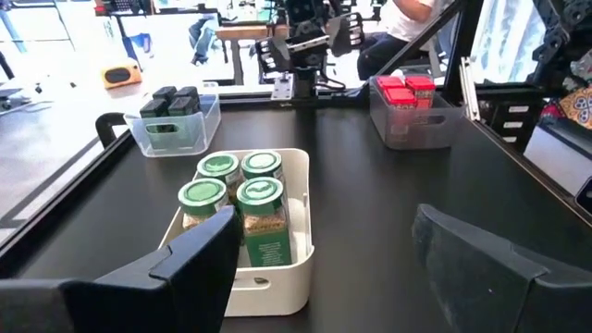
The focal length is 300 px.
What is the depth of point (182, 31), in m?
3.011
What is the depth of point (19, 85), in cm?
319.7
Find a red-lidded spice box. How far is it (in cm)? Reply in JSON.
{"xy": [420, 83], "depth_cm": 59.7}
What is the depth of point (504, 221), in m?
0.390
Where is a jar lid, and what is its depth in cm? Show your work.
Position in the image: (260, 192)
Opposite edges: (238, 196), (282, 196)
Apparent span = 282 - 238 = 44 px
Physical span ≈ 4.1 cm
Distance from the camera = focal length * physical span / apparent span = 300 * 4.1 / 44 = 28.0 cm
